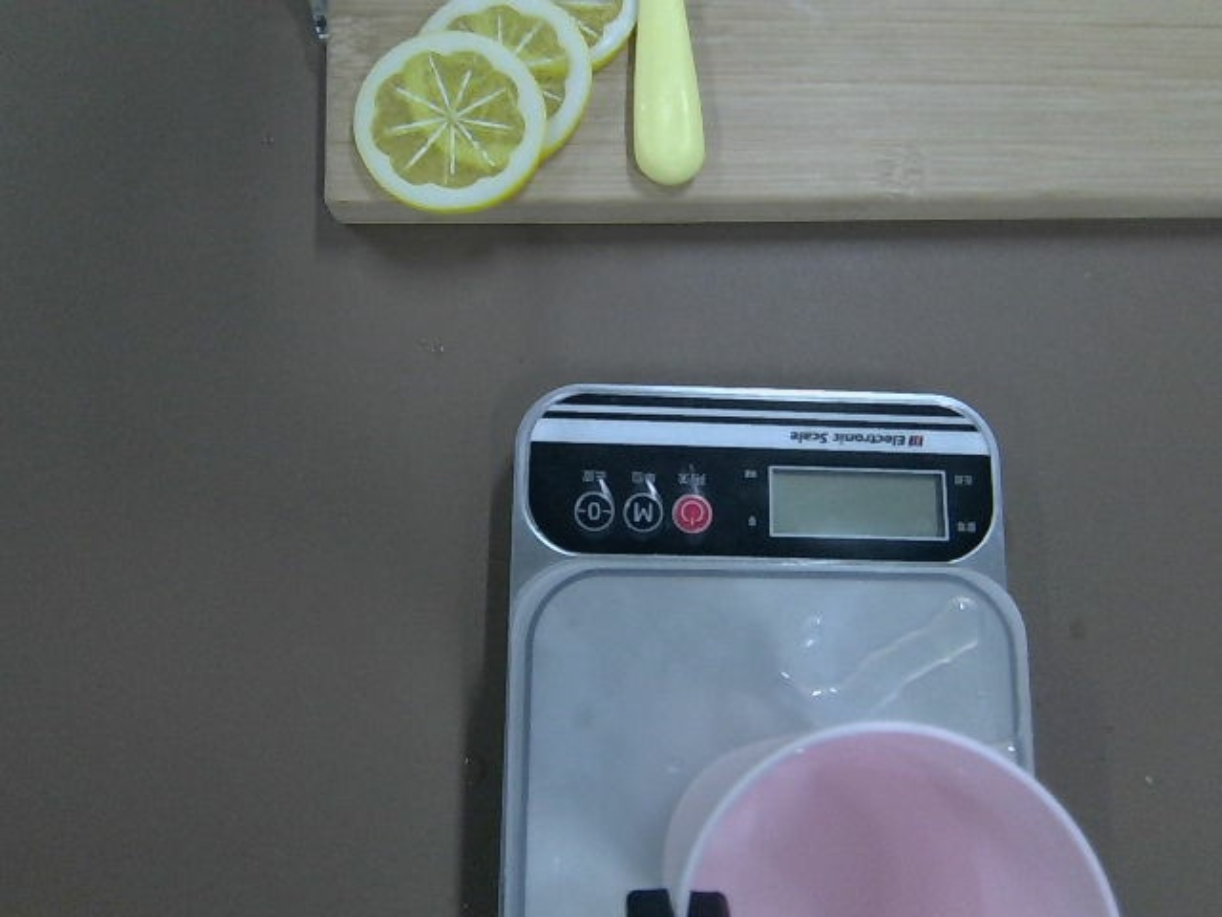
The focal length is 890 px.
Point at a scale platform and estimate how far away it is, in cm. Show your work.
Pixel: (749, 568)
Edges: (509, 650), (1025, 664)
Size in the image = √((1025 - 509)² + (664 - 650)²) = 516 px
Actual size ≈ 14.2 cm
Distance from the camera = focal length · actual size / size in the image = 890 · 14.2 / 516 = 24.5 cm
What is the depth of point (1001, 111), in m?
0.30
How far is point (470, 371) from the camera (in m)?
0.29
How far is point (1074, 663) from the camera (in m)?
0.28
